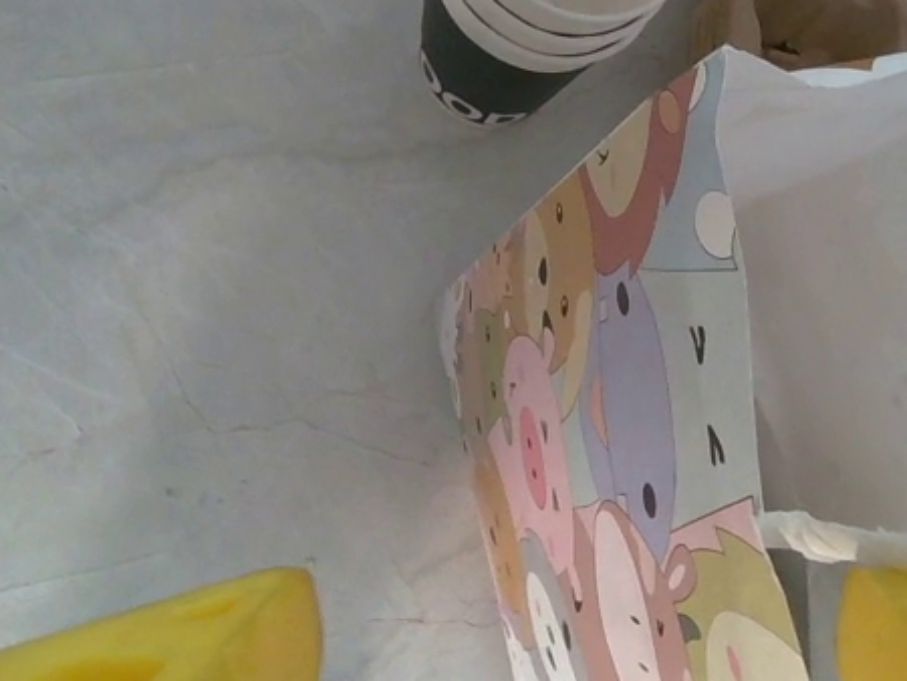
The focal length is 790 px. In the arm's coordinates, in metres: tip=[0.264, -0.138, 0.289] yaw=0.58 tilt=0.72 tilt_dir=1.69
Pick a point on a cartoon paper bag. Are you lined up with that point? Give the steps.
Cartoon paper bag: pixel (625, 434)
Spot straight below the gripper: (352, 500)
Gap right in the image ~ 0.029 m
Gap up in the image ~ 0.022 m
Image right, in the arm's axes = (cos(yaw), sin(yaw)) = (cos(0.58), sin(0.58)) = (0.836, 0.548)
Image up, in the arm's axes = (-sin(yaw), cos(yaw)) = (-0.548, 0.836)
Move = gap right * image right + gap up * image up = 0.029 * (0.836, 0.548) + 0.022 * (-0.548, 0.836) = (0.012, 0.034) m
New position = tip + move = (0.264, -0.138) + (0.012, 0.034) = (0.276, -0.104) m
Length of the move = sqrt(0.012**2 + 0.034**2) = 0.036 m
Lined up (within 0.02 m)? 0.036 >= 0.02, so no
